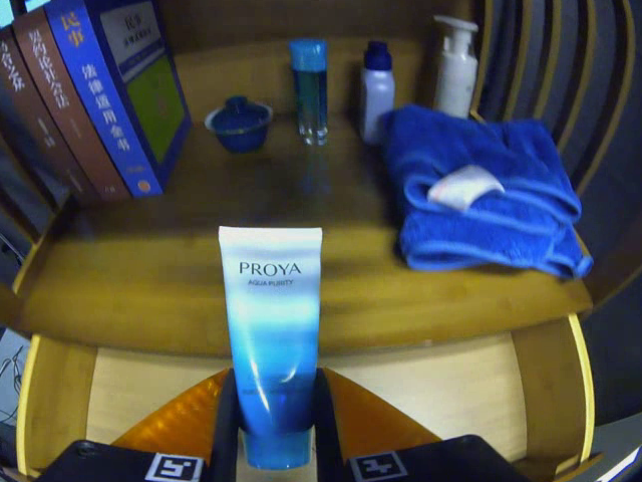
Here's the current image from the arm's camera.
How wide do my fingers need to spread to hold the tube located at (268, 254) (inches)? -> 1.4 in
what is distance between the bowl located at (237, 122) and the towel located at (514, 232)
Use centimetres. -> 30.4 cm
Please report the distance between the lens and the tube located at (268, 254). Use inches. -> 5.2 in
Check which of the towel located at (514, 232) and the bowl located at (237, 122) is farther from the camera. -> the bowl
